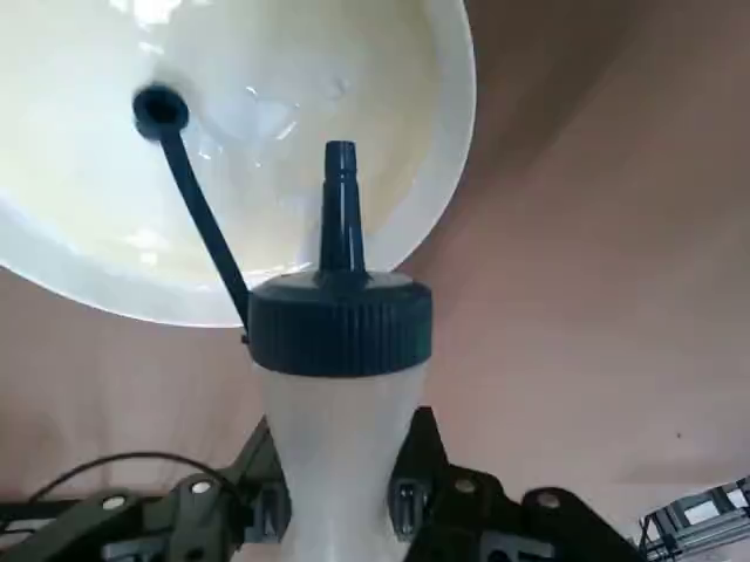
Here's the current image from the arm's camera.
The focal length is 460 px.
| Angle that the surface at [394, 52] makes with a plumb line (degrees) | 67° |
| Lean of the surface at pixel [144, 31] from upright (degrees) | 84° |
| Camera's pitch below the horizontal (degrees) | 43° |
